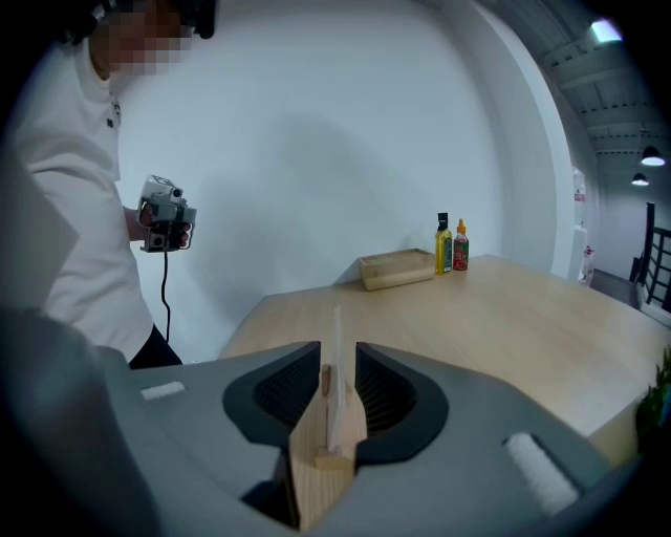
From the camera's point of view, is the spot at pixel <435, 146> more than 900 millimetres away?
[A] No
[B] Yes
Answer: A
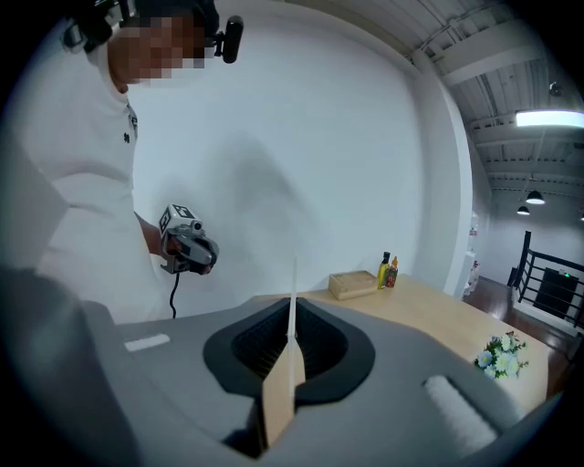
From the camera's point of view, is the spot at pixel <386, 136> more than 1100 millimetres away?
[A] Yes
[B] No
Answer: B
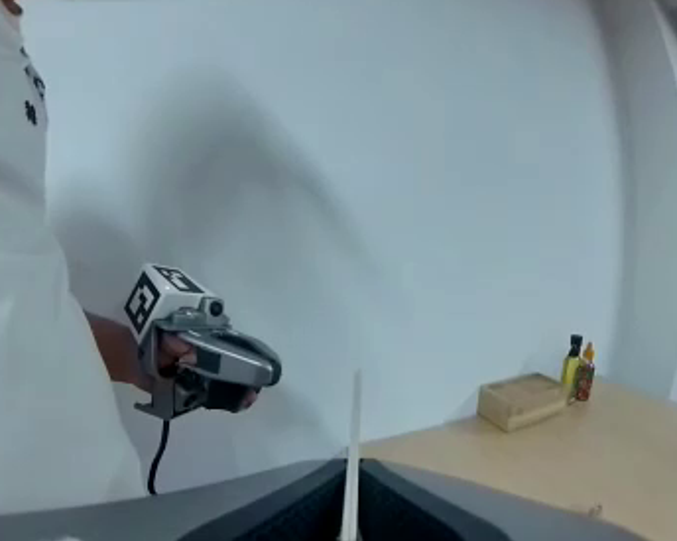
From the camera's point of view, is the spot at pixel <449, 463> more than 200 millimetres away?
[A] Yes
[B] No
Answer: A
